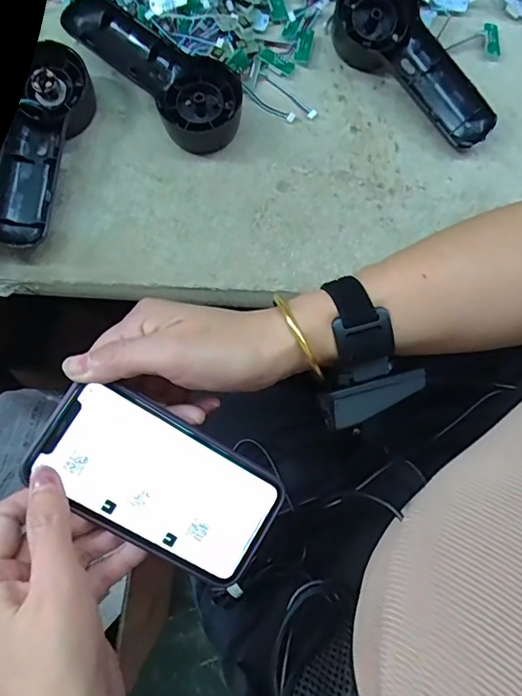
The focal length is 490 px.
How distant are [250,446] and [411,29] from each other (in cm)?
35.7

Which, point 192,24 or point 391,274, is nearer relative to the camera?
point 391,274

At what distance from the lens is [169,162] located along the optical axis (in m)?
0.369

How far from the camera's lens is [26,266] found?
0.352m

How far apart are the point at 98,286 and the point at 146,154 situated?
0.355 feet

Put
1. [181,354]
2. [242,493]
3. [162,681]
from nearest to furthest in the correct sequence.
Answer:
[181,354], [242,493], [162,681]

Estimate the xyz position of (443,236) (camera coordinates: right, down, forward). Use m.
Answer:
(0.116, -0.071, 0.312)

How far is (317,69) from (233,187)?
0.120m

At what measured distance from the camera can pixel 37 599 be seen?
234 mm

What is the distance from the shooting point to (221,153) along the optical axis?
1.217ft

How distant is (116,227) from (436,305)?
23.1 cm

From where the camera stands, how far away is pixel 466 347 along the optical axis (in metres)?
0.321

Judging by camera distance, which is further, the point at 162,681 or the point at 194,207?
the point at 162,681

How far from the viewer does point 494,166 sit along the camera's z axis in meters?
0.374

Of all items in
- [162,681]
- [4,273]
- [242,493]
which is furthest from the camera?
[162,681]

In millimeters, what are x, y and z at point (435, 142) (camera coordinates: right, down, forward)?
(133, -156, 372)

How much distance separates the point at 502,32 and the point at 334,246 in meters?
0.231

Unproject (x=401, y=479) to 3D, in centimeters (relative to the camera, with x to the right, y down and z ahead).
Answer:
(10.7, 10.0, 37.8)

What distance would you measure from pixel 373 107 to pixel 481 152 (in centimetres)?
8.9

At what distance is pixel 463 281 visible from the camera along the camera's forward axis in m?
0.291

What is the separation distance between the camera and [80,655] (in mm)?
227

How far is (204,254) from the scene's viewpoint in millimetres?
355

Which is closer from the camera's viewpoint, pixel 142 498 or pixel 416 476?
pixel 142 498
